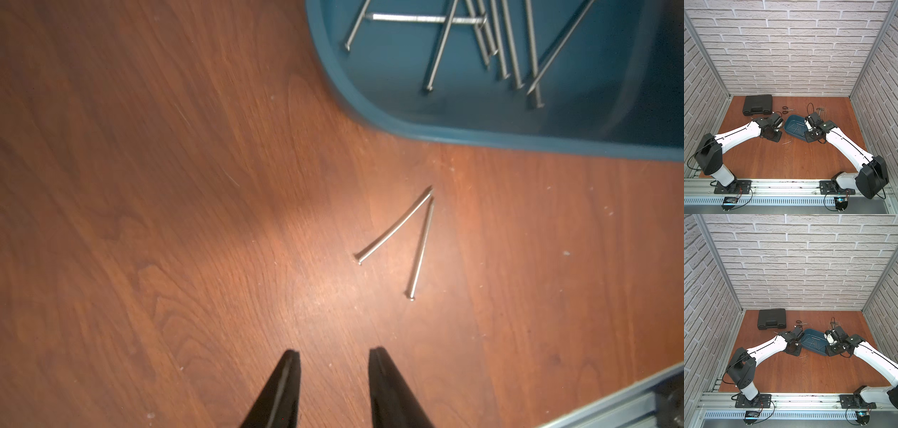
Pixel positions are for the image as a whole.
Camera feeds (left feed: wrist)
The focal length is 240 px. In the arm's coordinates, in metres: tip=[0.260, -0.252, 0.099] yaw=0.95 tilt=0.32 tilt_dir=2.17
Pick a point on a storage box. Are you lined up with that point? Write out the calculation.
Storage box: pixel (373, 112)
Where the gripper would land: (325, 267)
Offset right in the picture ≈ 0.015 m
Offset up in the picture ≈ 0.087 m
Picture right, in the arm's axes = (cos(yaw), sin(yaw)) = (cos(0.95), sin(0.95)) = (0.582, 0.813)
Picture up, in the arm's axes = (-sin(yaw), cos(yaw)) = (-0.813, 0.582)
Move = offset right * picture right + offset up * picture up = 0.015 * (0.582, 0.813) + 0.087 * (-0.813, 0.582) = (-0.062, 0.063) m
Goal = tip + move = (0.260, -0.252) + (-0.062, 0.063) = (0.198, -0.189) m
Distance to move = sqrt((-0.062)^2 + 0.063^2) = 0.088 m
Lined up (within 0.02 m)? 0.088 >= 0.02, so no
